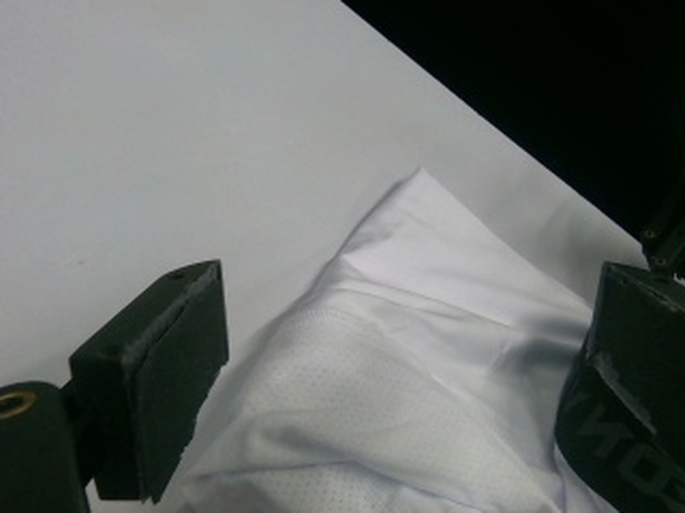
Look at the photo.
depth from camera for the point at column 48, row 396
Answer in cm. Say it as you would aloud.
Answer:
Six centimetres.
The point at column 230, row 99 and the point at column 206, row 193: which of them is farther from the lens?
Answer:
The point at column 230, row 99.
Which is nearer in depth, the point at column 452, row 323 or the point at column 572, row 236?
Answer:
The point at column 452, row 323.
